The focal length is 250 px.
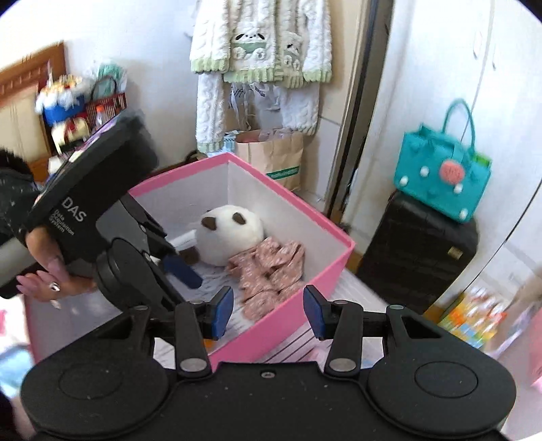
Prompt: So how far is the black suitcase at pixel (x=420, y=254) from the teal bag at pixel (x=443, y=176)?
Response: About 27.4 centimetres.

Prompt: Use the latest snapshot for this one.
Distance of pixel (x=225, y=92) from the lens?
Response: Roughly 83.7 centimetres.

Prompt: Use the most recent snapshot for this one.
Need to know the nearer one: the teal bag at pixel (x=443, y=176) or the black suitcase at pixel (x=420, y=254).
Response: That's the teal bag.

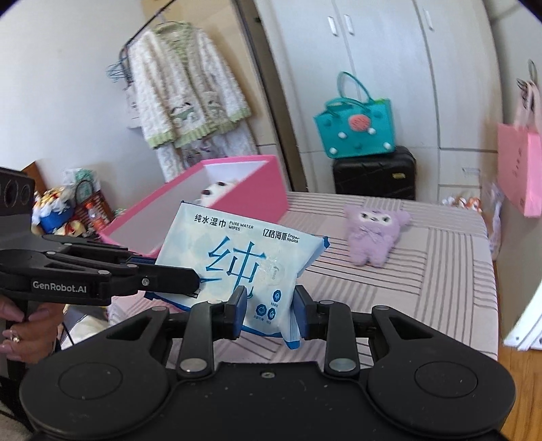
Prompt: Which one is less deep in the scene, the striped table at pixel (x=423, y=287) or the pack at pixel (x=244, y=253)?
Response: The pack is closest.

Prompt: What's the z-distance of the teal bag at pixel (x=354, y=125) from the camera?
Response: The teal bag at pixel (x=354, y=125) sits about 85.5 centimetres away.

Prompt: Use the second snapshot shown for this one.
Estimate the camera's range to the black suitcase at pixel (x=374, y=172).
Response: Its depth is about 90.5 centimetres.

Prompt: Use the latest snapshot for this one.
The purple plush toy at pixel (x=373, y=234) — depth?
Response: Roughly 31.2 centimetres from the viewpoint.

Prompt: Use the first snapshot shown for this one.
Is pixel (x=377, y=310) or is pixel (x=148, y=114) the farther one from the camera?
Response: I think pixel (x=148, y=114).

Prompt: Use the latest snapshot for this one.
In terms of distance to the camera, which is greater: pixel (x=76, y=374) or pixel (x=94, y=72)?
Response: Probably pixel (x=94, y=72).

